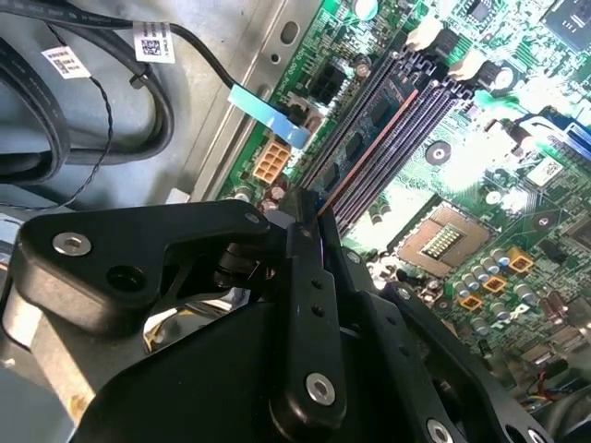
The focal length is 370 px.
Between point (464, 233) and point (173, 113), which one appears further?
point (464, 233)

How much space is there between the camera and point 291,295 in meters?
0.084

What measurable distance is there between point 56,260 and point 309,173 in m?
0.122

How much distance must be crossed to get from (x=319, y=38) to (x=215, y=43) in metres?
0.047

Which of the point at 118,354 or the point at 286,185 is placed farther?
the point at 286,185

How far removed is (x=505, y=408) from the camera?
0.082 meters

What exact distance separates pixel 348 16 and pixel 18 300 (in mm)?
138

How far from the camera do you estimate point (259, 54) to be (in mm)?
159

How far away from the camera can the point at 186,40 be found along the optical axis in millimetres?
143

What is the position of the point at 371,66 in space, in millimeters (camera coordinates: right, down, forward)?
(31, -63, 149)

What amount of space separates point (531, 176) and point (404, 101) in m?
0.080

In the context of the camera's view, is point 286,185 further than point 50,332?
Yes

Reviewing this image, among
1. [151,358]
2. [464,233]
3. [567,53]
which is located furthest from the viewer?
[464,233]

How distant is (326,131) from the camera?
0.165 meters

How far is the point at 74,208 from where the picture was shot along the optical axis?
204 mm

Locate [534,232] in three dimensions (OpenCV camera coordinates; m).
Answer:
(0.130, 0.006, 0.197)

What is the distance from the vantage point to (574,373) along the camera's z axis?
21.8cm

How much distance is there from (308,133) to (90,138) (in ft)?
0.379

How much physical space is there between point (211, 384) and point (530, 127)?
0.519 ft

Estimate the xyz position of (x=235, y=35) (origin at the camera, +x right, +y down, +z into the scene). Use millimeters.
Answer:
(-25, -80, 156)

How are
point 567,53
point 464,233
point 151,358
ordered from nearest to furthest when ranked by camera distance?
point 151,358 < point 567,53 < point 464,233

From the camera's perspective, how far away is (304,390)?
6.1 cm

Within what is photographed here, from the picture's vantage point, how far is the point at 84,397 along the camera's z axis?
0.193 feet
